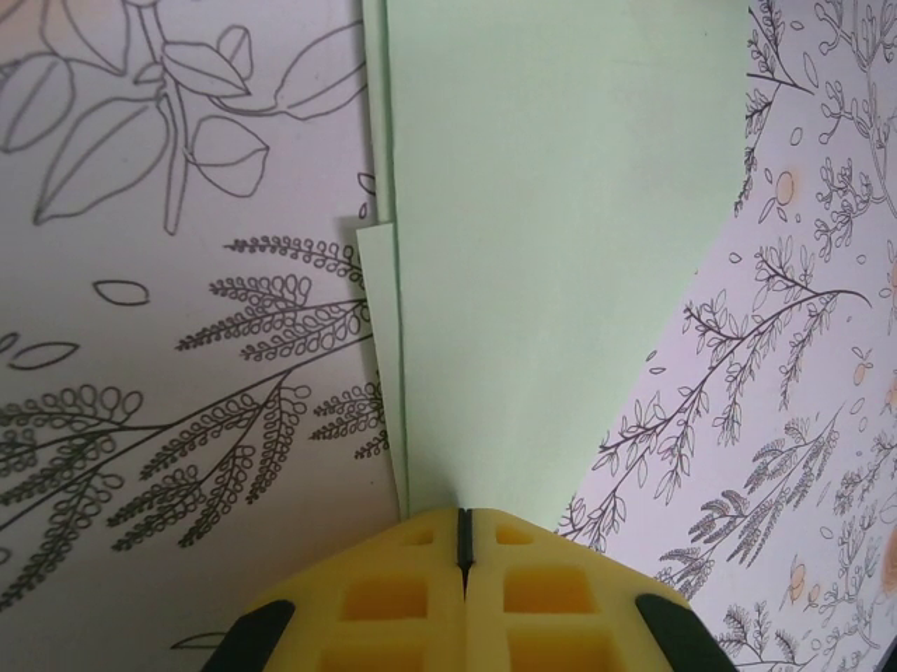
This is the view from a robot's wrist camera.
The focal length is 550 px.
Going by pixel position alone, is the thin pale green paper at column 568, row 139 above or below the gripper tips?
above
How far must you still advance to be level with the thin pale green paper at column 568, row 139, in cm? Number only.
3.3
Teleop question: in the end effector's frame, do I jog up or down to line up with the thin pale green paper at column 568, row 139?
up
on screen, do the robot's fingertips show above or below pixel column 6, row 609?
above
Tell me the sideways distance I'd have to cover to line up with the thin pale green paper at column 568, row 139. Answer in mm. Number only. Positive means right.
+18
